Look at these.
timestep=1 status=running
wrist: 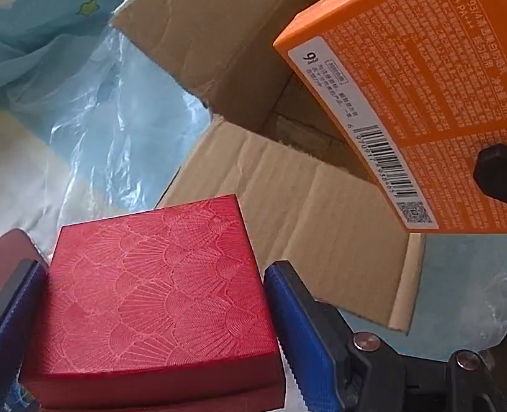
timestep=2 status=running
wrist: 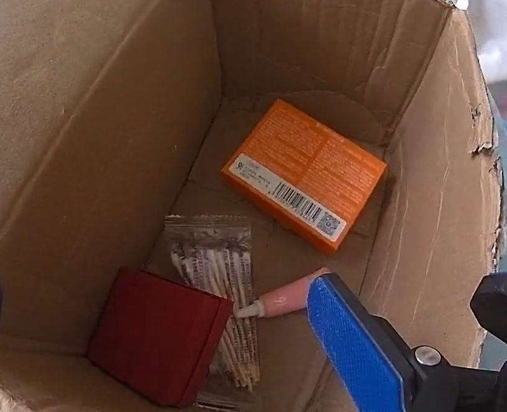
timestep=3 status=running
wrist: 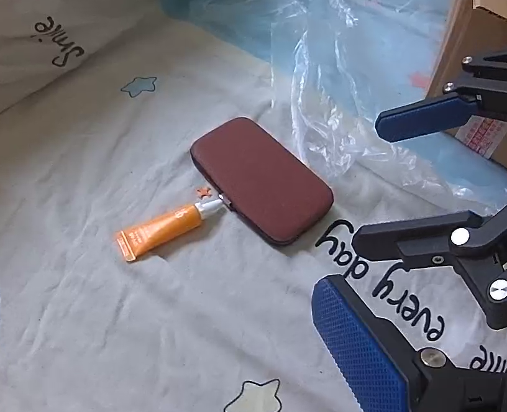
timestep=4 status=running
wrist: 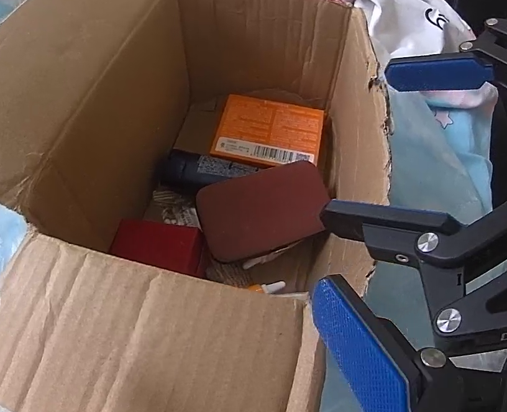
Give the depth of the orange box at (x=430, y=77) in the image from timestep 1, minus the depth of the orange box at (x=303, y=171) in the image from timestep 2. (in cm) -17.6cm
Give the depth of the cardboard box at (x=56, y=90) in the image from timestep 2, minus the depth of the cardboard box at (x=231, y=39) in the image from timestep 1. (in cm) -11.9cm
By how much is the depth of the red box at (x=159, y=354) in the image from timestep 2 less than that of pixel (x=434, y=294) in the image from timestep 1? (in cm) 15.7cm
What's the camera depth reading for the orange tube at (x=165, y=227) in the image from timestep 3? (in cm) 24.7cm
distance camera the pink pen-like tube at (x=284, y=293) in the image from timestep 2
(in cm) 25.1cm
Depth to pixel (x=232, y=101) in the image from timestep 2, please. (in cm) 32.2cm
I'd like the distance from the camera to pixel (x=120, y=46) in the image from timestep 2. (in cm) 15.3cm
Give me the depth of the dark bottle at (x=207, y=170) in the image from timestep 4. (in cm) 32.8cm
